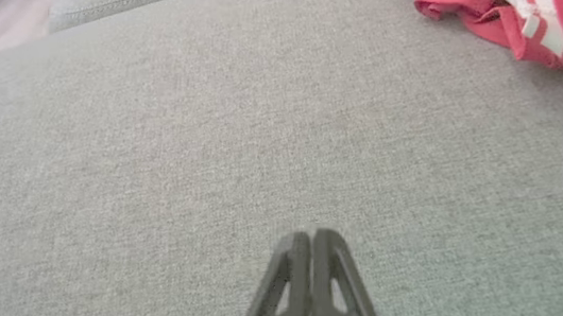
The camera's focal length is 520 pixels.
Tell me the distance between the camera and point (559, 140). Give it in cm. Digits only.
19
Tell me the distance between the camera and point (528, 94). Give it in cm. Digits only.
21
Tell me the distance between the camera and point (126, 34). Give it in cm. Digits only.
38
Tell me the distance between the camera and point (475, 40). Give it in cm. Digits only.
25
